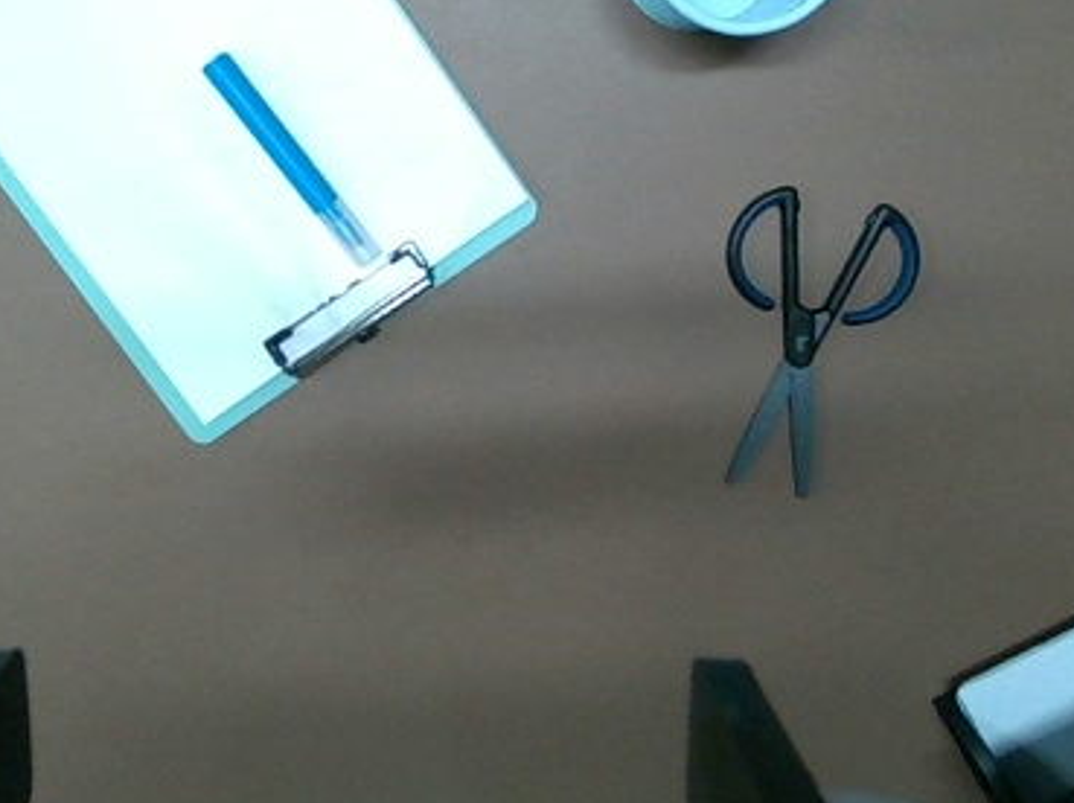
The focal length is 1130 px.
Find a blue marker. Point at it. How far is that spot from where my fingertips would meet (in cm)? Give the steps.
Where the fingertips would meet: pixel (369, 688), depth ≈ 16.4 cm
Blue marker: pixel (219, 71), depth ≈ 55.6 cm
Forward = object depth − fingertip depth = 55.6 − 16.4 = 39.2 cm
Right of the fingertips ≈ -10.0 cm
Down from the fingertips ≈ -16.2 cm
Total distance = √(forward² + right² + down²) = √(39.2² + (-10.0)² + (-16.2)²) = 43.6 cm
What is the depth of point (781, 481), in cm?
59.8
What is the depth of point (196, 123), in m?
0.575
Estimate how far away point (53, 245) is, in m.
0.588
